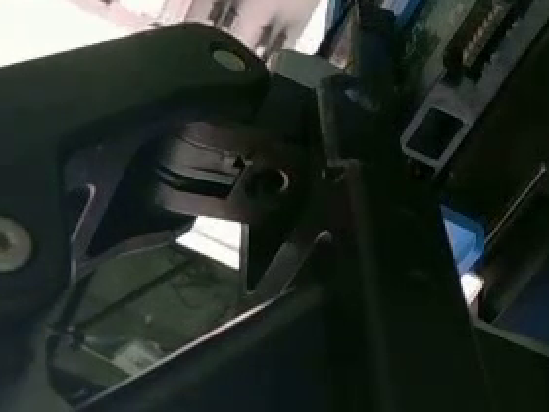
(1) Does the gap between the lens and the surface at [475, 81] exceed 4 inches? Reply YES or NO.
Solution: YES
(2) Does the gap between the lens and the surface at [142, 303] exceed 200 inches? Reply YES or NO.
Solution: NO
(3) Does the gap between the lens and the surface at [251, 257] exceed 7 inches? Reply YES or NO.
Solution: NO
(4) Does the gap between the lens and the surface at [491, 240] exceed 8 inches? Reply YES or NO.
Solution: NO
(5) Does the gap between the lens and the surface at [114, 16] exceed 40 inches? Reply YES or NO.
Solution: NO
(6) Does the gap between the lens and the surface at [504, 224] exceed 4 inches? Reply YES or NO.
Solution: YES
